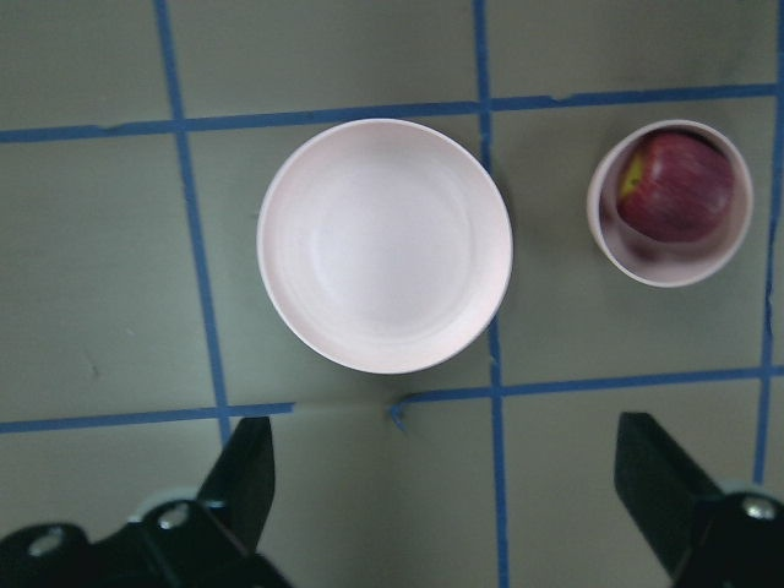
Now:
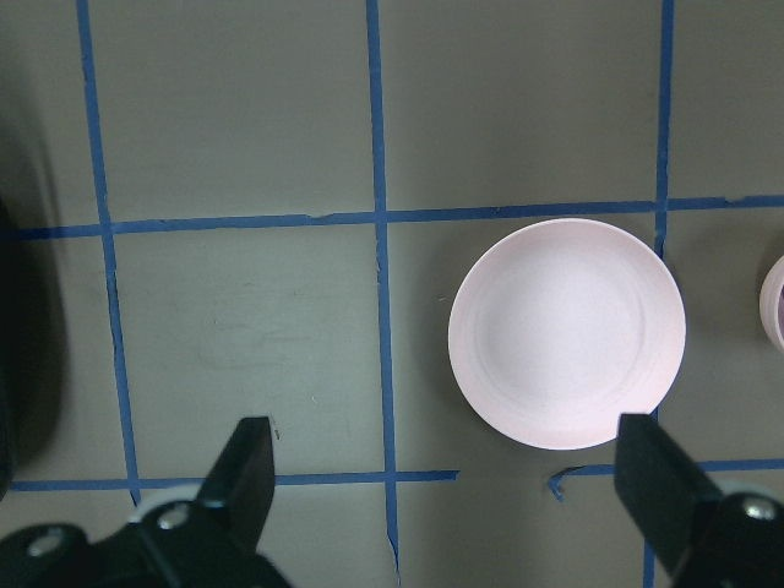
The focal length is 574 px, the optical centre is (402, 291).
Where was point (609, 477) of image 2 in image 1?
[450, 399]
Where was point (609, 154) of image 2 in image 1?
[426, 50]
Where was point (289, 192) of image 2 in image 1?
[75, 102]
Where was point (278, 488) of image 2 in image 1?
[103, 429]
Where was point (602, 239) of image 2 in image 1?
[418, 143]
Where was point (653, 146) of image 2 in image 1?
[473, 39]
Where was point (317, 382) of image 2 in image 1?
[130, 313]
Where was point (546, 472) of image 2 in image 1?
[386, 400]
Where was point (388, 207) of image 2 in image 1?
[187, 114]
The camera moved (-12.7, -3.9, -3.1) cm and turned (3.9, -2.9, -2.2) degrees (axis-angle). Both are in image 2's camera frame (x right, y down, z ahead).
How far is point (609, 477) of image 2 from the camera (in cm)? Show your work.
Same point in image 1: (450, 399)
Lens distortion: small
With the camera's turn undone = (450, 399) rotated by (-3.9, 2.9, 2.2) degrees = (475, 443)
Shift in x = 475 - 609 = -134 px
Pixels from centre = 475 - 402 = 73 px
Depth = (focal length · move right - pixels from centre · move ahead) / shift = (574 · (-12.7) - 73 · (-3.1)) / (-134) = (-7289.8 - (-226.3)) / (-134) = -7063.5 / (-134) = 52.7 cm
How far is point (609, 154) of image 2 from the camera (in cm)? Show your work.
Same point in image 1: (426, 50)
Lens distortion: small
With the camera's turn undone = (426, 50) rotated by (-3.9, 2.9, 2.2) degrees = (463, 96)
Shift in x = 463 - 609 = -146 px
Pixels from centre = 463 - 402 = 61 px
Depth = (focal length · move right - pixels from centre · move ahead) / shift = (574 · (-12.7) - 61 · (-3.1)) / (-146) = (-7289.8 - (-189.1)) / (-146) = -7100.7 / (-146) = 48.6 cm
